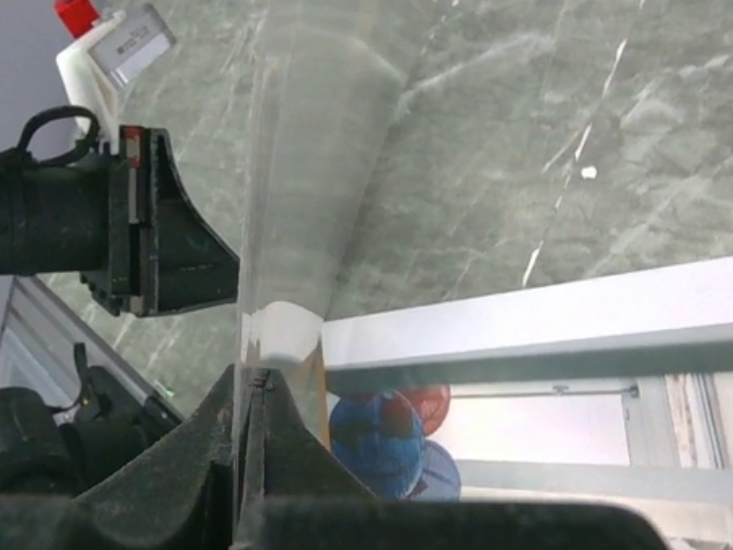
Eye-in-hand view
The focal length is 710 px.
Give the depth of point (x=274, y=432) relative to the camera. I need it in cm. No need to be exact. It's roughly 10 cm from the lens.
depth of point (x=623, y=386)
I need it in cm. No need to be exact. Roughly 32 cm from the viewpoint.
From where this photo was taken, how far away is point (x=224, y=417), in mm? I'd estimate 107 mm.
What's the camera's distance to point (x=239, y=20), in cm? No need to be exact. Its depth is about 52 cm.
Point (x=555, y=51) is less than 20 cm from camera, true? no
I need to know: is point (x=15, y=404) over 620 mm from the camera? no
